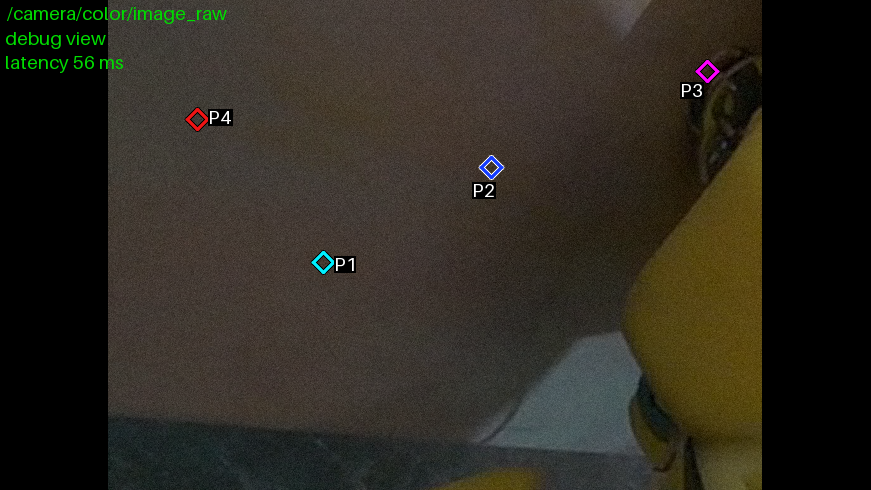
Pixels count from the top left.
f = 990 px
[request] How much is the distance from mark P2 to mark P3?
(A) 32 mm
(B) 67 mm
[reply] A
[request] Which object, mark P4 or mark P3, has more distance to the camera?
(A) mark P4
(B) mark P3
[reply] B
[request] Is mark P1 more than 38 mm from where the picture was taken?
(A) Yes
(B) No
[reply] A
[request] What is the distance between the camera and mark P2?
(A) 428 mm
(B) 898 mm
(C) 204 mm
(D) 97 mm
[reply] D
